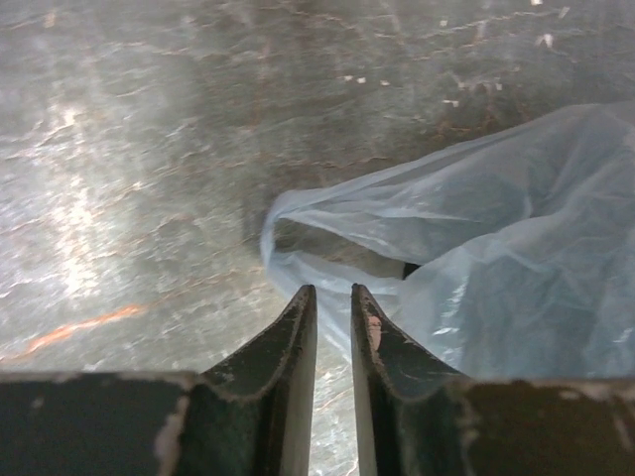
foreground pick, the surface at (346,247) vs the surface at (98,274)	The surface at (98,274)
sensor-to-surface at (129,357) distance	0.23 m
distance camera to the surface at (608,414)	0.03 m
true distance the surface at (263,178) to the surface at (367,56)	0.08 m
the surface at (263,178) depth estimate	0.22 m
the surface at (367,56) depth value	0.22 m
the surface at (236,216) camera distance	0.22 m
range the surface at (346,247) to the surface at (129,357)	0.13 m
